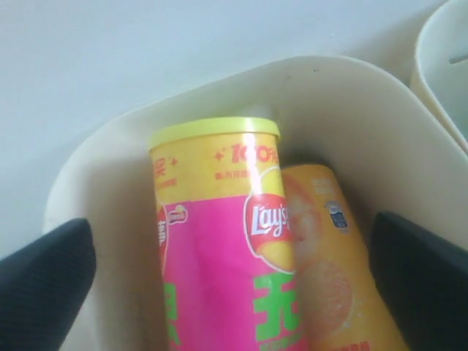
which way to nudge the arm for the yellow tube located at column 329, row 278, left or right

right

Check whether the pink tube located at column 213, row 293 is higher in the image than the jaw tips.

no

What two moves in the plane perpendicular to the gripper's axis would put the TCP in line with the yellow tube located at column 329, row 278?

right 0.051m, down 0.058m

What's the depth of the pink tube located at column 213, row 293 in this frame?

0.151m

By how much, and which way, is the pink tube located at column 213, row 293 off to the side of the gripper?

left 0.010m

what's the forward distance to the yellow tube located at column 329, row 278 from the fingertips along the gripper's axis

0.062m

